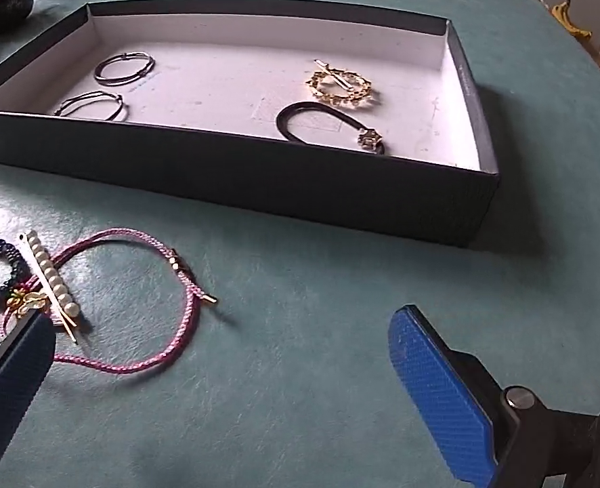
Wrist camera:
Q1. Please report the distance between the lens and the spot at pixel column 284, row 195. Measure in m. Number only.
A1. 0.174

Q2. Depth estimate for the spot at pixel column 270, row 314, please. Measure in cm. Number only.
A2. 15.4

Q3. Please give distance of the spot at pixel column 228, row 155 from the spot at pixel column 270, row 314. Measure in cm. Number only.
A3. 6.4

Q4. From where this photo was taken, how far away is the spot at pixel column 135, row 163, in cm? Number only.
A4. 17.7

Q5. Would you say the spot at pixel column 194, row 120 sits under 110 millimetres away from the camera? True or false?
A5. false

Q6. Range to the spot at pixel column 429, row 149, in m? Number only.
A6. 0.216

